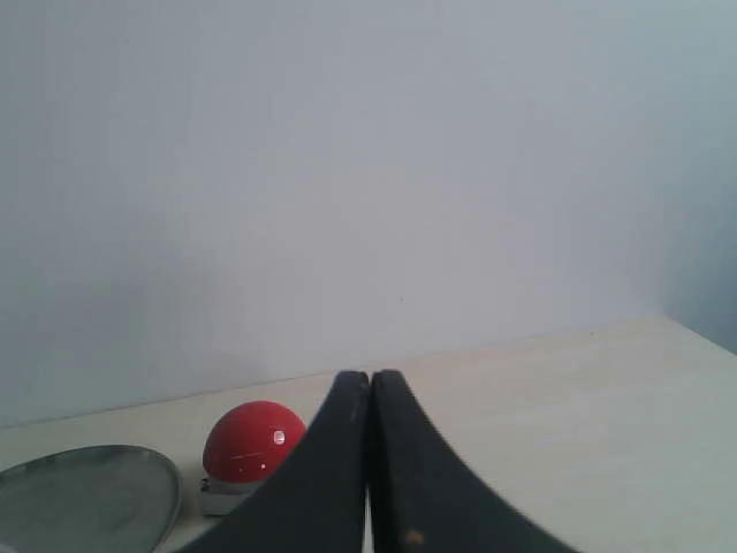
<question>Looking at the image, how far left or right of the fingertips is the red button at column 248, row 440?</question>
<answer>0.095m left to line up with the red button at column 248, row 440.</answer>
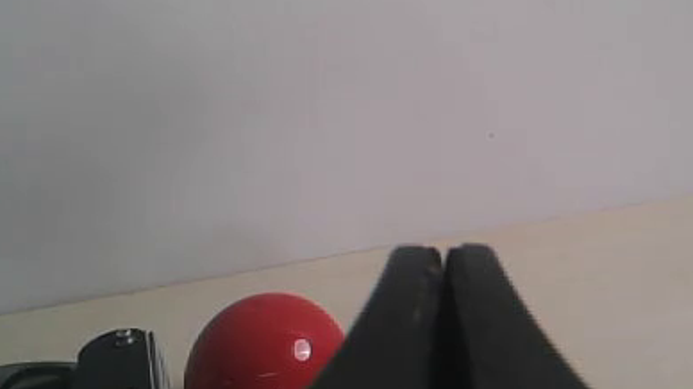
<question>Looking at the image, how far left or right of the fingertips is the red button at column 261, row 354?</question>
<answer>0.091m left to line up with the red button at column 261, row 354.</answer>
